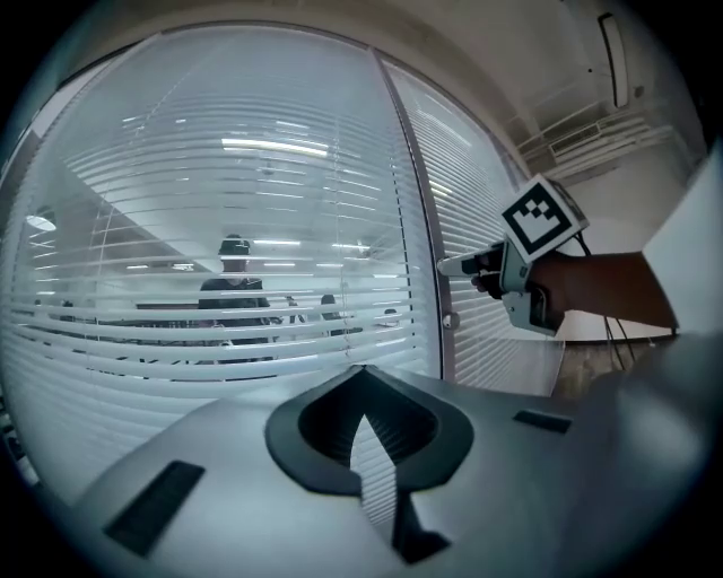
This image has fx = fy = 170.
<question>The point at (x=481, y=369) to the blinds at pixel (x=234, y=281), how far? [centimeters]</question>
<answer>about 54 cm</answer>
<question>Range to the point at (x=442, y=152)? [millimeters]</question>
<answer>about 401 mm</answer>
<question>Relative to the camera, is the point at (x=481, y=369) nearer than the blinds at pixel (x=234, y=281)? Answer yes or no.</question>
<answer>no</answer>
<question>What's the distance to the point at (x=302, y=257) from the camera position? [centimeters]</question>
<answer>about 20 cm</answer>
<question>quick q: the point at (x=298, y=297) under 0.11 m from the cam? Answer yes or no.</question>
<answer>no</answer>
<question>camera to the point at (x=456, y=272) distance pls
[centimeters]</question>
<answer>about 22 cm</answer>
